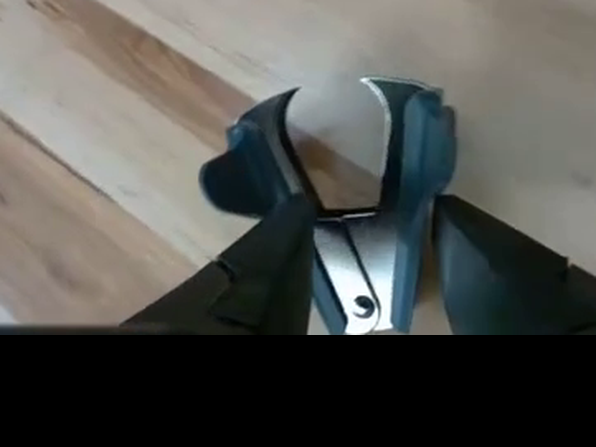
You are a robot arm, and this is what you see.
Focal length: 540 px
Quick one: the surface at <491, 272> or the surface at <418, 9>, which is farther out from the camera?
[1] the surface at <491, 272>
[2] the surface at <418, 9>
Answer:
2
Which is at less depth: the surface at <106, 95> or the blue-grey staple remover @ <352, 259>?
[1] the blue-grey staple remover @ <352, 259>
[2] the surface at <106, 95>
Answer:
1
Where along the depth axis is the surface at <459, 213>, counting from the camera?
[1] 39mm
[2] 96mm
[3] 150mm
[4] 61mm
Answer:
2
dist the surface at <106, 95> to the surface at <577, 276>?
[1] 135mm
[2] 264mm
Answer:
1
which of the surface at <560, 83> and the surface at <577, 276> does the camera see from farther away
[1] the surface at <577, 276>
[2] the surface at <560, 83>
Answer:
2
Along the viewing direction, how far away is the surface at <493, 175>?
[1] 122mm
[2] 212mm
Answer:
1
